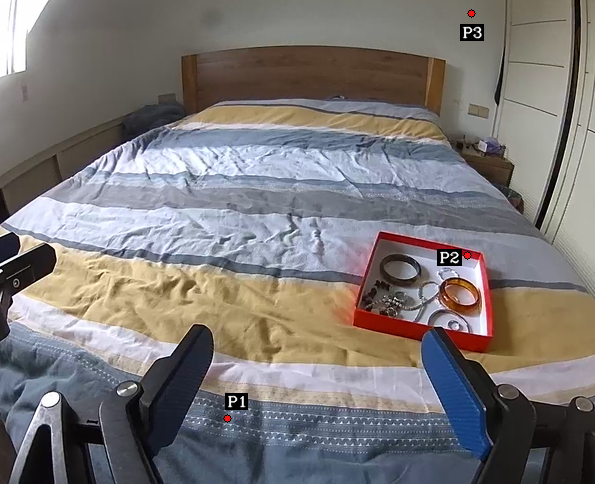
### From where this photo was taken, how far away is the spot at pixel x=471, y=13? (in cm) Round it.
About 135 cm

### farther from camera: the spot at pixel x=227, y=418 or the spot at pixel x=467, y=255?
The spot at pixel x=467, y=255

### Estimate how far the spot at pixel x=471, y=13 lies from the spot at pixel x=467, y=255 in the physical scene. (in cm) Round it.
About 205 cm

